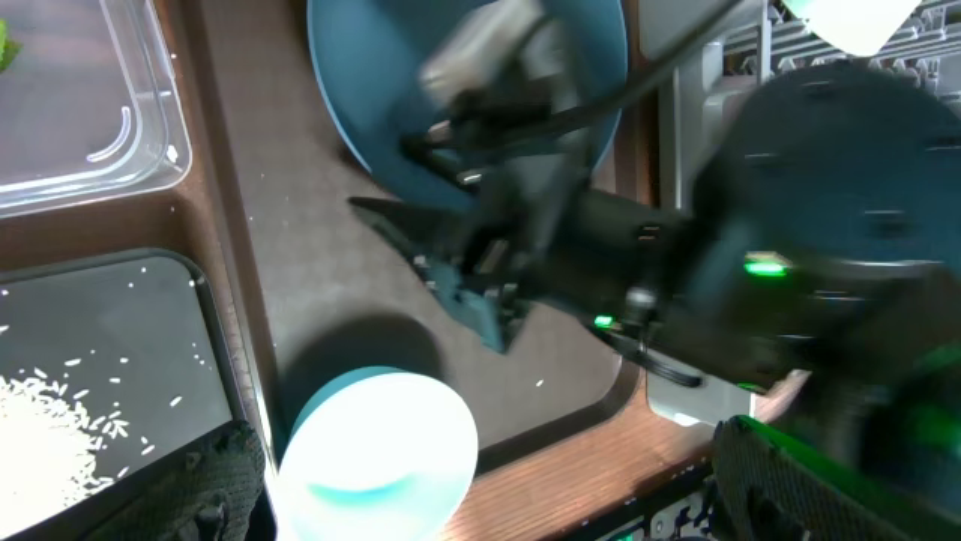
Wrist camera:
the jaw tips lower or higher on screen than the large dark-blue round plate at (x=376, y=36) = lower
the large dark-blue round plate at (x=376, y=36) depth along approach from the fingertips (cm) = 25.0
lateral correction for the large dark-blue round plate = left
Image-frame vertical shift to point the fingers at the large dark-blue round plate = up
